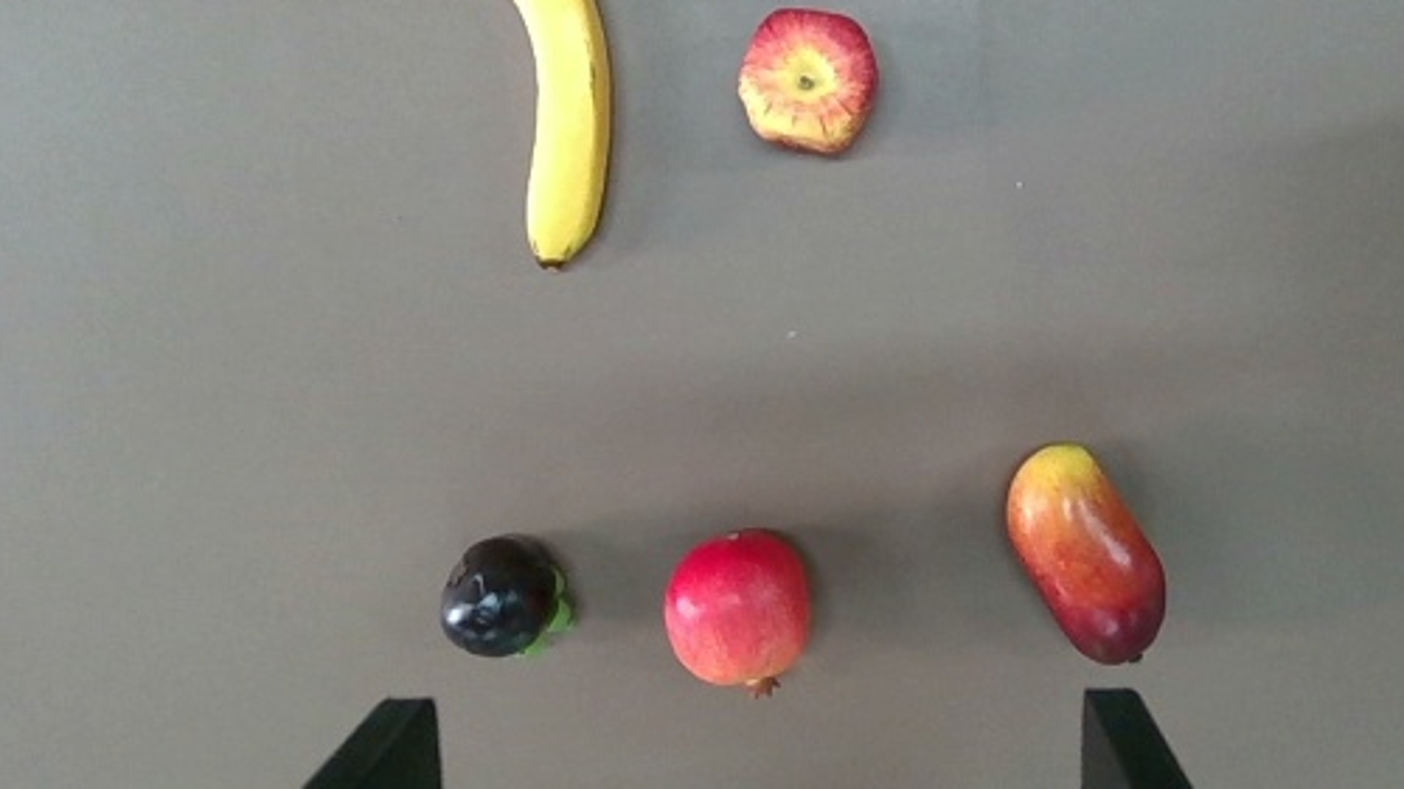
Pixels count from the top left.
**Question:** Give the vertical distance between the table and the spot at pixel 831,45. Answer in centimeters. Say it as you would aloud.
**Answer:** five centimetres

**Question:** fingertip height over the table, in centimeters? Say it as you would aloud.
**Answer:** forty-three centimetres

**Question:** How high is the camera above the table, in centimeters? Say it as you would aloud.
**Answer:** fifty-eight centimetres

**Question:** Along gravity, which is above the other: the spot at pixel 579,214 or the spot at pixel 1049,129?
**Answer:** the spot at pixel 579,214

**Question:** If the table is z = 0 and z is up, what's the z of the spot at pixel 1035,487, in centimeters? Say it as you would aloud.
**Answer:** four centimetres

